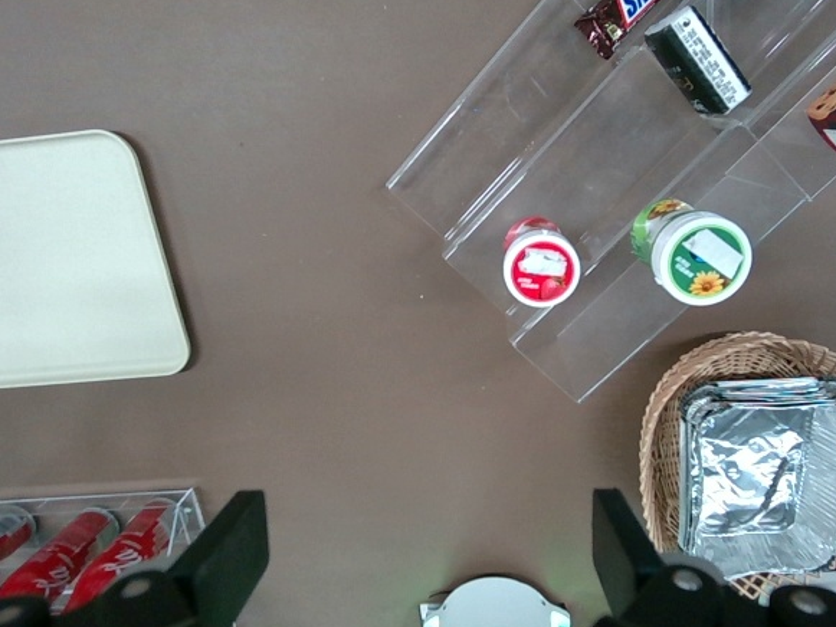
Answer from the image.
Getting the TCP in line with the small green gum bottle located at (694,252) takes 14.1 cm to the right and 6.1 cm up.
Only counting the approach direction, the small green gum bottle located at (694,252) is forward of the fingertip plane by 17.8 cm.
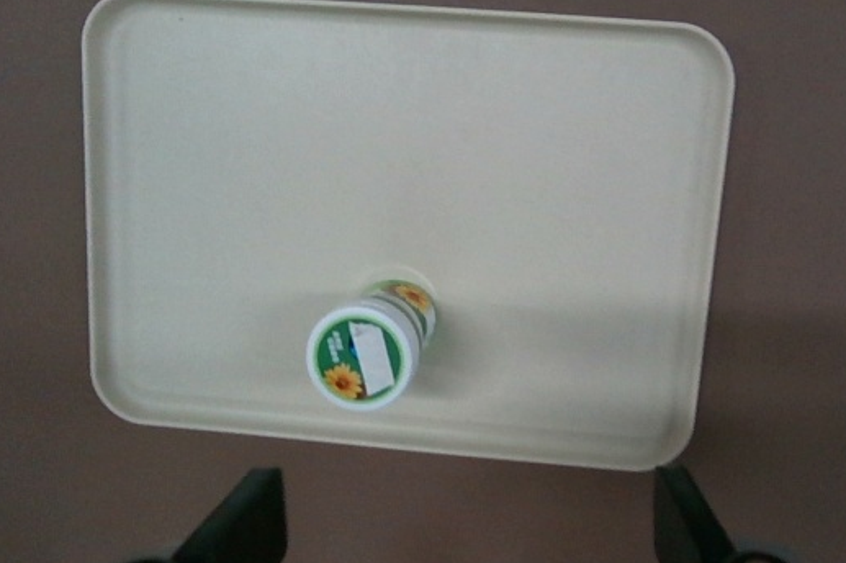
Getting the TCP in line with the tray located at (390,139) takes 6.4 cm to the left and 9.3 cm up.
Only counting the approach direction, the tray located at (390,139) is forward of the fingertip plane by 23.7 cm.
